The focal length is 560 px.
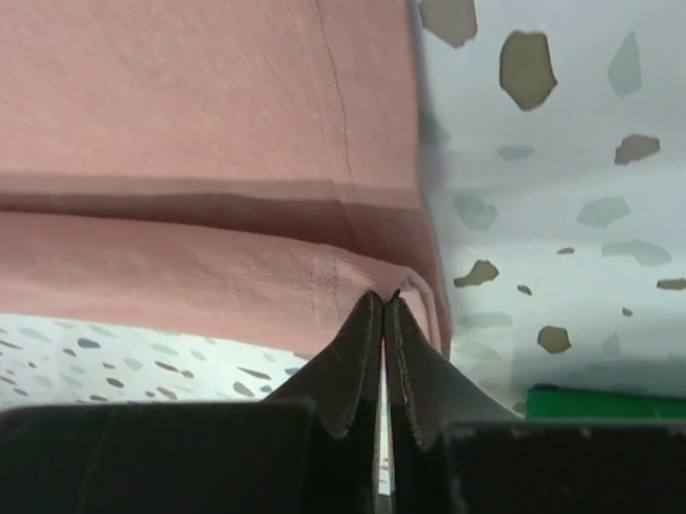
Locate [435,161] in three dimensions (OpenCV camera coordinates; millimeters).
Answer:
(25, -26, 147)

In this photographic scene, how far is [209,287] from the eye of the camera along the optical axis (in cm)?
18.9

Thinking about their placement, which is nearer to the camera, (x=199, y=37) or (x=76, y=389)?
(x=199, y=37)

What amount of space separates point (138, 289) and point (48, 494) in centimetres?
17.7

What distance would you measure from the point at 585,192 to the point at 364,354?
82mm

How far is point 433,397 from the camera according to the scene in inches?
3.06

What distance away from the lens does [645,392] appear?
219 mm

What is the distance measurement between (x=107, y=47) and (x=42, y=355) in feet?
0.964

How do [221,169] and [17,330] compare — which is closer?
[221,169]

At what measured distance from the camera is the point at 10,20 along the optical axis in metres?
0.145

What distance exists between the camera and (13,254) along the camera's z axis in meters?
0.218

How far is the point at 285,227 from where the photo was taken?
0.184 m

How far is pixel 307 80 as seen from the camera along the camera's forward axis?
5.32 inches

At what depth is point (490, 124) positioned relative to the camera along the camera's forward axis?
0.433 feet

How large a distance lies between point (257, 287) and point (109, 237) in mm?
61

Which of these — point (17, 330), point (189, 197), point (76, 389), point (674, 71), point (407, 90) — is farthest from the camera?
point (76, 389)

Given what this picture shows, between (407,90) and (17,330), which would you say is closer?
(407,90)

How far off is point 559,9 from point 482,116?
0.032m

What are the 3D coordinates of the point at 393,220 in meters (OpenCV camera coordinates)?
(0.015, -0.011, 0.167)

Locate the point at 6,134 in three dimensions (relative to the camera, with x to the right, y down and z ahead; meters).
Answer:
(-0.108, -0.040, 0.185)

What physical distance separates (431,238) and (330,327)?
0.042 metres

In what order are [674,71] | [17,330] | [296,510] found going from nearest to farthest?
[296,510] → [674,71] → [17,330]

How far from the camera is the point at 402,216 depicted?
0.165m
